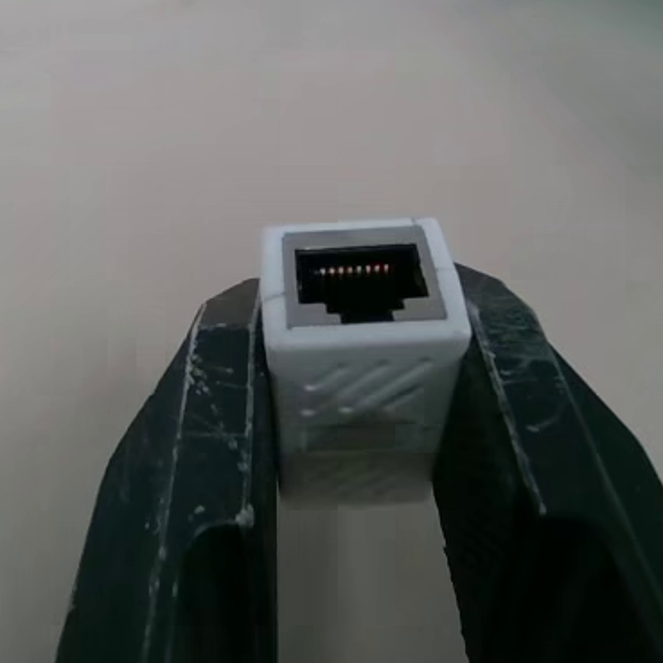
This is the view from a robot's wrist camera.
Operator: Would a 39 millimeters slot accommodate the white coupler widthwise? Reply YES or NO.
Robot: YES.
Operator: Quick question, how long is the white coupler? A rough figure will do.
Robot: Roughly 32 millimeters at its longest.
